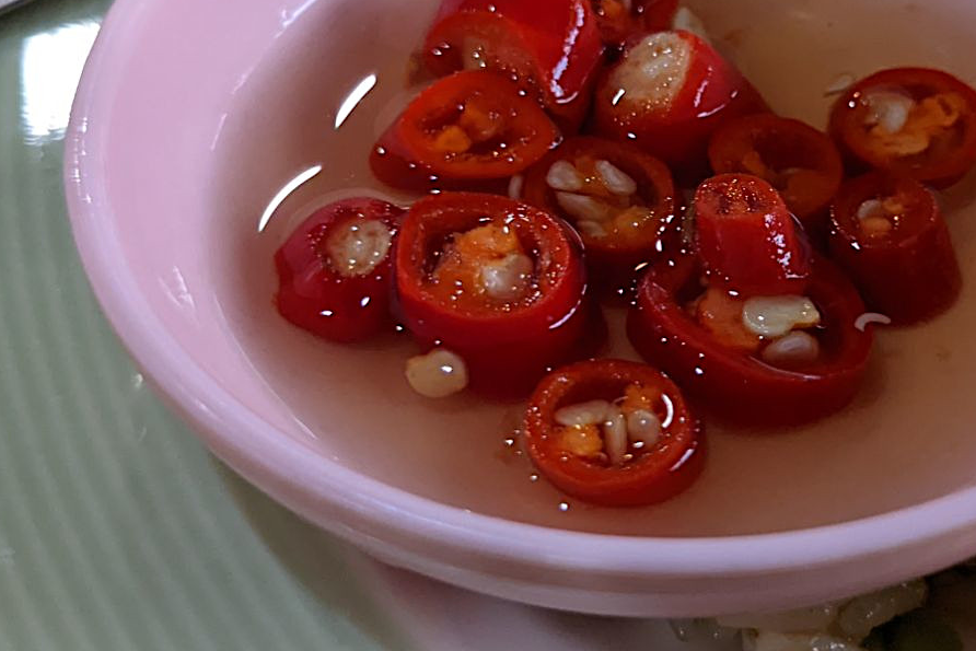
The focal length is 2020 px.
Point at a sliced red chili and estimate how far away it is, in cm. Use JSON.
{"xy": [748, 356], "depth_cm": 12.4}
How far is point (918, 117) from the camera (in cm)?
13.6
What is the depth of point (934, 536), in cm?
10.4
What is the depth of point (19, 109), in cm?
14.2
